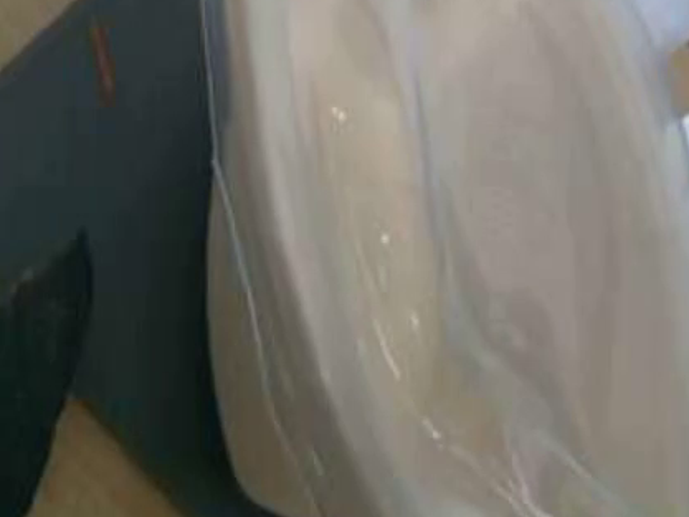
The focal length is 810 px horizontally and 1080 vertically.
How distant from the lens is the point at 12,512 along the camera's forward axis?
0.100 m

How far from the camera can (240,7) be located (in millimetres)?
109

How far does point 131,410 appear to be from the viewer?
16.4 cm

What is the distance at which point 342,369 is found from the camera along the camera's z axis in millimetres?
105

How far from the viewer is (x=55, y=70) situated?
182mm

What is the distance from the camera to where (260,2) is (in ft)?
0.358

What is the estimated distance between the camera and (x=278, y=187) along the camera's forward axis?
0.103 metres

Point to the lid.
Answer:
(486, 413)

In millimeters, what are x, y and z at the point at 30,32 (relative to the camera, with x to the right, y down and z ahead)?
(-73, -40, 185)

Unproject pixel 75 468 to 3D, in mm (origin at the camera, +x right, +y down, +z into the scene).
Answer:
(-51, 29, 155)

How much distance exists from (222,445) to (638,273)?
0.314ft

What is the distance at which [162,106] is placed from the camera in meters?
0.201
